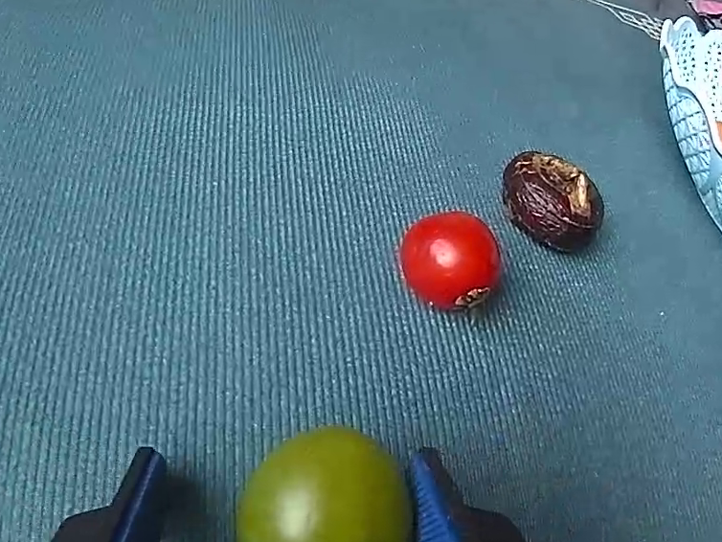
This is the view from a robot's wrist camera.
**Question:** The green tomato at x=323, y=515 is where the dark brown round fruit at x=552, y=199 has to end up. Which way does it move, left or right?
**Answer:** Left

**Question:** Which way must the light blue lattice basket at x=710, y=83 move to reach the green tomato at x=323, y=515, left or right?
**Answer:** Left

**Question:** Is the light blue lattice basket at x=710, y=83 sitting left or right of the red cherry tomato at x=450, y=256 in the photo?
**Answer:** Right

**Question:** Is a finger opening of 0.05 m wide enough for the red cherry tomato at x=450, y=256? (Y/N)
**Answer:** Y

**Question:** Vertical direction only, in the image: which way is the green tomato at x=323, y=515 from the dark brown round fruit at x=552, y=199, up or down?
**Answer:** Down

